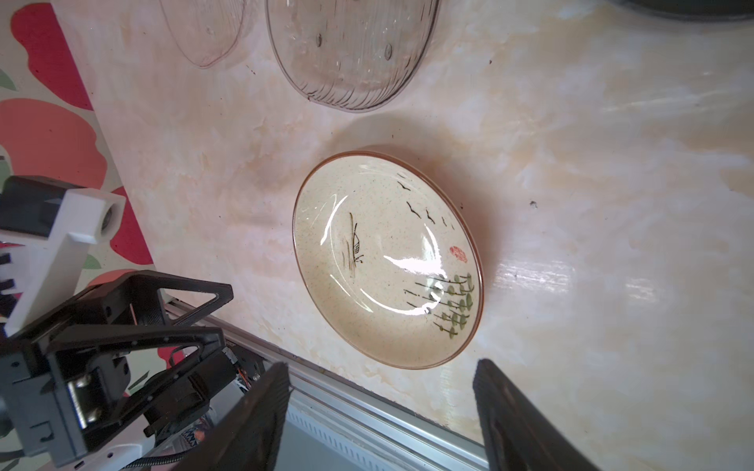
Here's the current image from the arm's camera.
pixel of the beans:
Not in frame.
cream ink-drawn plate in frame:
Yes.
